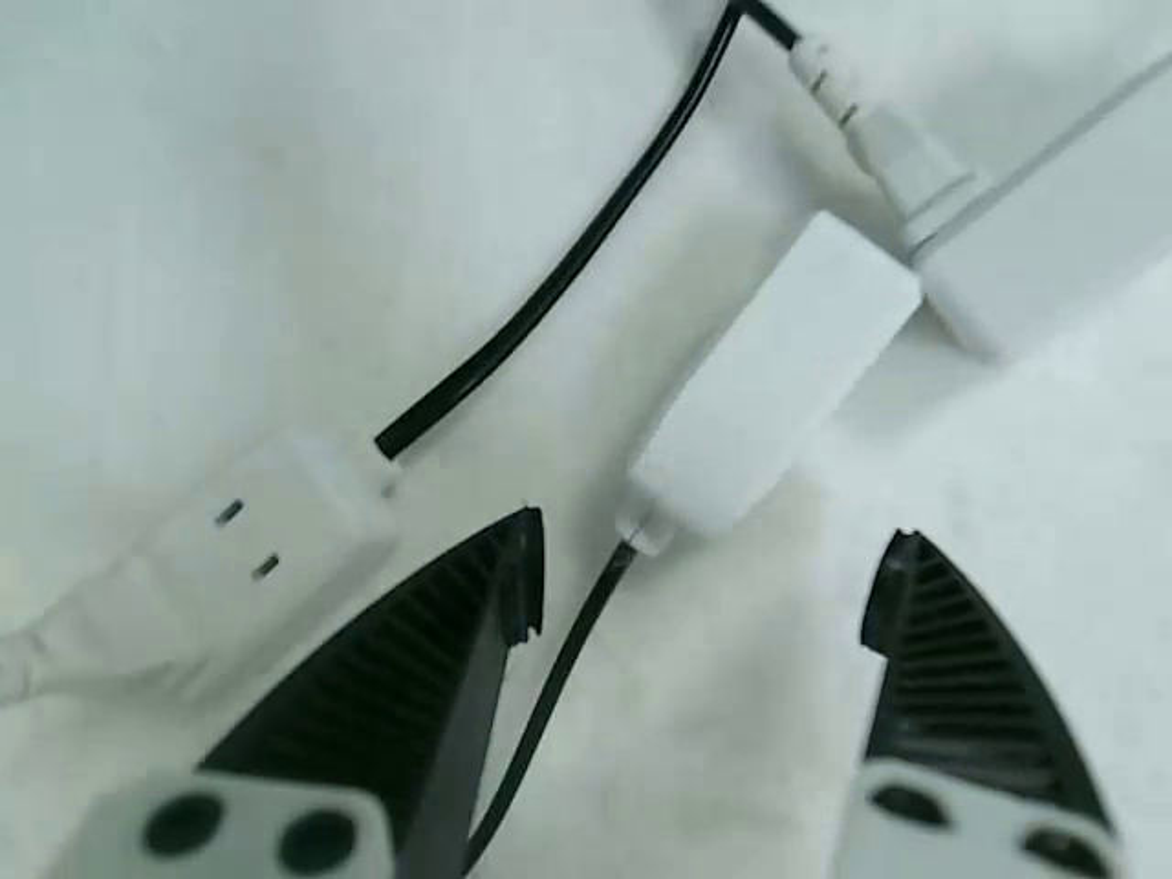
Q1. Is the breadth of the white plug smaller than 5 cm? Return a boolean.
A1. True

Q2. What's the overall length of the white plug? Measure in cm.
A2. 5.2

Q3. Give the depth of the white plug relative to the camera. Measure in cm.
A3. 12.5

